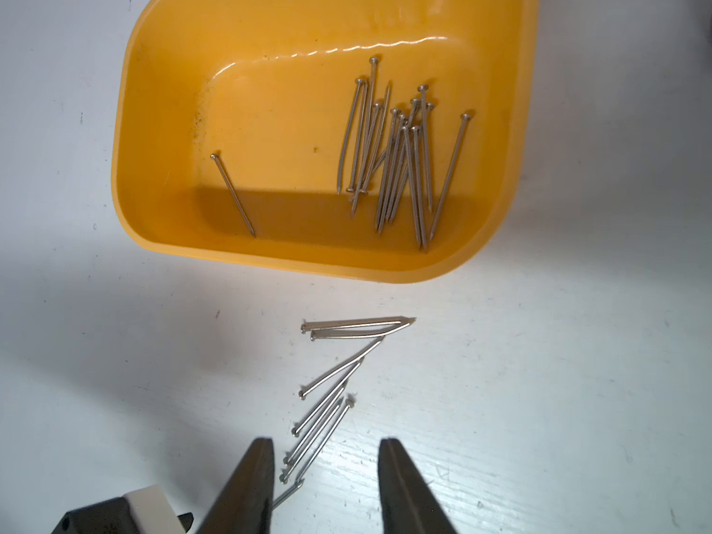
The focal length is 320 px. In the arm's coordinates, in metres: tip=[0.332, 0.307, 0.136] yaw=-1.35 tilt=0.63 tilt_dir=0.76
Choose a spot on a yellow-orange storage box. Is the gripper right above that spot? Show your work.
Yellow-orange storage box: at (152, 162)
Spot straight below the gripper: (391, 367)
Error right in the picture ≈ -0.167 m
Error up in the picture ≈ 0.134 m
Picture right, in the arm's axes = (cos(yaw), sin(yaw)) = (cos(-1.35), sin(-1.35)) = (0.219, -0.976)
Picture up, in the arm's axes = (-sin(yaw), cos(yaw)) = (0.976, 0.219)
Move = error right × picture right + error up × picture up = -0.167 × (0.219, -0.976) + 0.134 × (0.976, 0.219) = (0.094, 0.192) m
New position = tip + move = (0.332, 0.307) + (0.094, 0.192) = (0.426, 0.499) m
Length of the move = √(0.094² + 0.192²) = 0.214 m
Lined up (within 0.02 m)? 0.214 ≥ 0.02, so no
